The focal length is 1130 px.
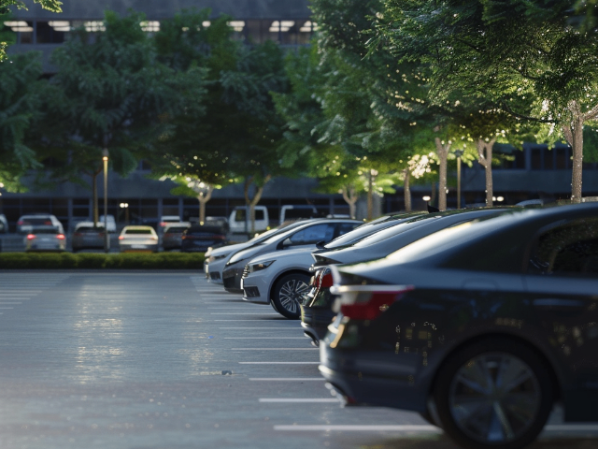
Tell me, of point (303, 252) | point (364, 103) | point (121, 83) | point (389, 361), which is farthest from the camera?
point (121, 83)

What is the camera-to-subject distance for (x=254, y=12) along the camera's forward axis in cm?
7788

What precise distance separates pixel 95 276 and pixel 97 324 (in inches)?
675

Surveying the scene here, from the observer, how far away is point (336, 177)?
59031 millimetres

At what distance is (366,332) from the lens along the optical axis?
757 cm

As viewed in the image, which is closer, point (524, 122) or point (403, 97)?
point (524, 122)

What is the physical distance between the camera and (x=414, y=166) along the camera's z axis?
42.8 m

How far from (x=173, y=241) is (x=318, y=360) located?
40.6 meters

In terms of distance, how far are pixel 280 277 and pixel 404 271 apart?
10679 mm

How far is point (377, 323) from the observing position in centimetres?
756

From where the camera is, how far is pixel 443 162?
115 ft

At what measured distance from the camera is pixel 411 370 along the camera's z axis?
7.50m

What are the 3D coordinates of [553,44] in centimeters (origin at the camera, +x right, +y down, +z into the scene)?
(361, -255, 1605)

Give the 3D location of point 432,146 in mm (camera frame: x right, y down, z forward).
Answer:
(4219, -2472, 35812)

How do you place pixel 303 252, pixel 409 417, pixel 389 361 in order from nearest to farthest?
pixel 389 361, pixel 409 417, pixel 303 252

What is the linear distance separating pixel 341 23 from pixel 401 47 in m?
16.9

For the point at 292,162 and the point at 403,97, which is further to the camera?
the point at 292,162

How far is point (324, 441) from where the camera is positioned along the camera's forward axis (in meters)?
8.00

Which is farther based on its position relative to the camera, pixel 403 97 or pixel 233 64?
pixel 233 64

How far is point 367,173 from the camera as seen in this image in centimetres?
4916

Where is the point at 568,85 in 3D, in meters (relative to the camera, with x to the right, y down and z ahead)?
(3.85, -1.98, 16.16)

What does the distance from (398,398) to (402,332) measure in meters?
0.44

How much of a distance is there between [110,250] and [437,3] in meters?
44.4
